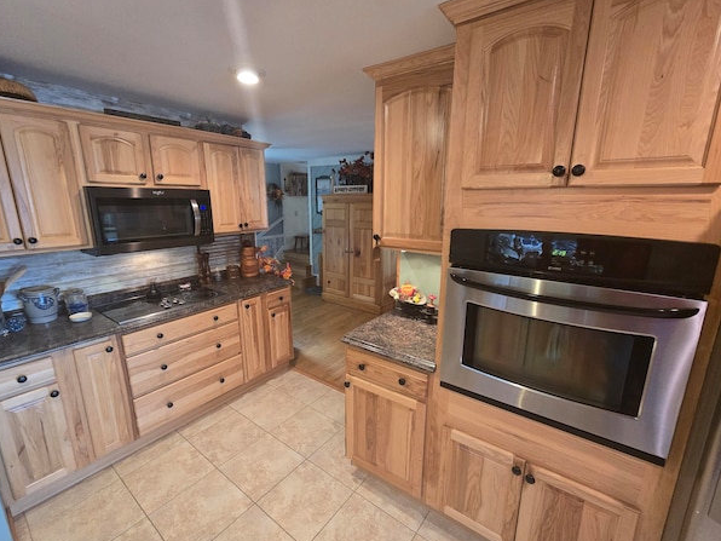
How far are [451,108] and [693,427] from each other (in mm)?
1356

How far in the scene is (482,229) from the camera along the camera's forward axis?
124 cm

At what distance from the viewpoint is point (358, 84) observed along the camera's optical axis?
2.10m

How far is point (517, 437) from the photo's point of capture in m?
1.29

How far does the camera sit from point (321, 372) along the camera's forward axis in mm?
3110

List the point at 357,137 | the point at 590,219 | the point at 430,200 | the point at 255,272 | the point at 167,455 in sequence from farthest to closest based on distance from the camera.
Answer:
the point at 357,137 > the point at 255,272 > the point at 167,455 > the point at 430,200 > the point at 590,219

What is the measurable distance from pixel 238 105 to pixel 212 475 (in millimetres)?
2644

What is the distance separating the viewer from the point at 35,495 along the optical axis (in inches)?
66.3

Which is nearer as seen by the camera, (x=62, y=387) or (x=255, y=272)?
(x=62, y=387)

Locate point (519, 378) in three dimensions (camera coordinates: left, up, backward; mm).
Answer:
(-627, -428, -1254)

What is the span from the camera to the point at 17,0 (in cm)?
118

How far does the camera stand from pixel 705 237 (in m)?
0.92

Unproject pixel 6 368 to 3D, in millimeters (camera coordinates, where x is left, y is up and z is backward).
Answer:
(1752, -486, -1506)

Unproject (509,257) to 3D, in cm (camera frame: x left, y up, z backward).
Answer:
(-55, 5, -117)

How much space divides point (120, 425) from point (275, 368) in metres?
1.24

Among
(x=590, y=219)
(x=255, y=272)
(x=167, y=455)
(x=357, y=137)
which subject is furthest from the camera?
(x=357, y=137)

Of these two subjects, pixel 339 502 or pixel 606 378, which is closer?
pixel 606 378

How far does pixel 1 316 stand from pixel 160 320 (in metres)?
0.76

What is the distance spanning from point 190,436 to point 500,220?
8.12ft

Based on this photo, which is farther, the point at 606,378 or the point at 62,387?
the point at 62,387

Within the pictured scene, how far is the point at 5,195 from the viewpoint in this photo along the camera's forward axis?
1673mm

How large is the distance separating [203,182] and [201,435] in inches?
76.1

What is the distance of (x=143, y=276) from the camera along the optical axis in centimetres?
253
